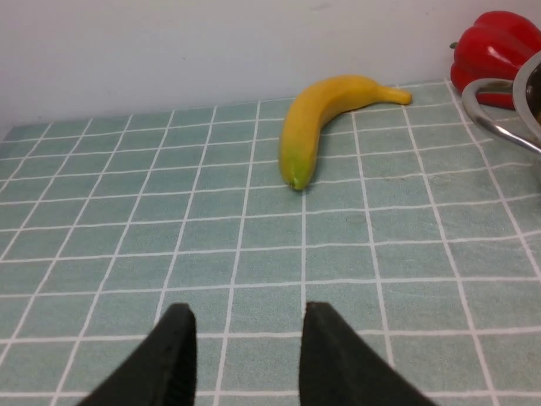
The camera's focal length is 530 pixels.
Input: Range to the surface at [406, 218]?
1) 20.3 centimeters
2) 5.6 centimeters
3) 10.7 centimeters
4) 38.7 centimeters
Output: 4
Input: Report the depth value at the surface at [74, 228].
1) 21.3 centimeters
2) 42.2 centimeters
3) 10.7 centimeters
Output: 2
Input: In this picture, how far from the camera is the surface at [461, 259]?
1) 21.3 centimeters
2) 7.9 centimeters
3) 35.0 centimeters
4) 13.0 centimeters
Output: 3
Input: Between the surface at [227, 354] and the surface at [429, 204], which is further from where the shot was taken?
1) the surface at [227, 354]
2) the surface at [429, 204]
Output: 2
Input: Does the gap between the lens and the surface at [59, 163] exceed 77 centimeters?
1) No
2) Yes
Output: 1
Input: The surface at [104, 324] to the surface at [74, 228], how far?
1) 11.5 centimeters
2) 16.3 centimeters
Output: 1
